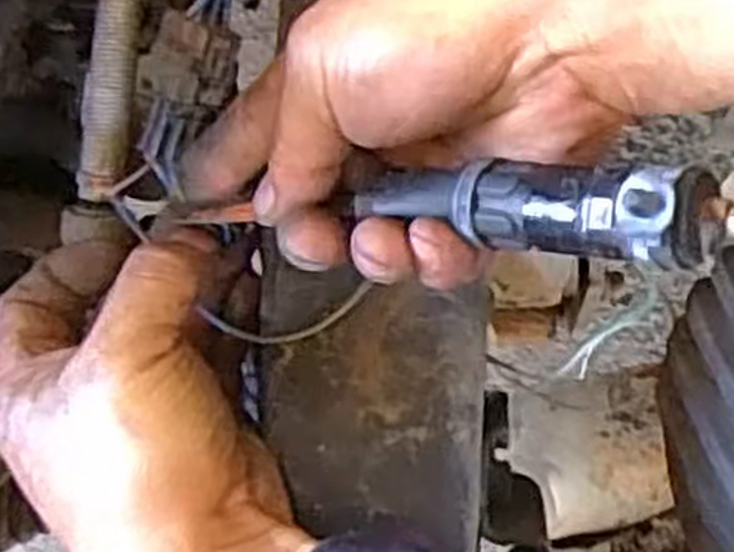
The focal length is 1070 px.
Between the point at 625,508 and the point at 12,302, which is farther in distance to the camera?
the point at 625,508

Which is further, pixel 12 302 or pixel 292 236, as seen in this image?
pixel 12 302

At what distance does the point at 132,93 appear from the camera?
433mm

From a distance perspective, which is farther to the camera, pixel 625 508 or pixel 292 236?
pixel 625 508

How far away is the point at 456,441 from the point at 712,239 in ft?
0.451

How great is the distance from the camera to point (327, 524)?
0.350 metres

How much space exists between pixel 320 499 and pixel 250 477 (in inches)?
1.28

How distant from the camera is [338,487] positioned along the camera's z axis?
0.353m

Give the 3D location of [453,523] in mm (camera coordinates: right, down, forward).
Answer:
(29, 80, 353)

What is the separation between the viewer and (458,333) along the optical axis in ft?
1.178

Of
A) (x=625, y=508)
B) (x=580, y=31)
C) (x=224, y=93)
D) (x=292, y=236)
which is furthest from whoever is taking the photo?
(x=625, y=508)

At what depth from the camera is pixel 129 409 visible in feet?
1.024

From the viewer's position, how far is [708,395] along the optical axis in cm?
37.6

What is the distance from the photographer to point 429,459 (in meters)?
0.355

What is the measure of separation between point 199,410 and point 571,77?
14.4 cm

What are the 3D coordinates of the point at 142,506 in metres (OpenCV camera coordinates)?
(-0.061, 0.063, 0.306)

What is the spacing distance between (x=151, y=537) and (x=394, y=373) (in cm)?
9.5

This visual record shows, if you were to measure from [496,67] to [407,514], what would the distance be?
15.6 centimetres

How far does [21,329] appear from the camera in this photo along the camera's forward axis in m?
0.368

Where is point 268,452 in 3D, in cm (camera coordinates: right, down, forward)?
(-3.1, 5.6, 35.1)

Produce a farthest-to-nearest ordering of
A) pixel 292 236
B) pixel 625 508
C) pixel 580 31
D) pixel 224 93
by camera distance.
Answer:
pixel 625 508
pixel 224 93
pixel 292 236
pixel 580 31

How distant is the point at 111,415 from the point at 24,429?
0.118 ft

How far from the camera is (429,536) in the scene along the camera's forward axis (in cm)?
35.0
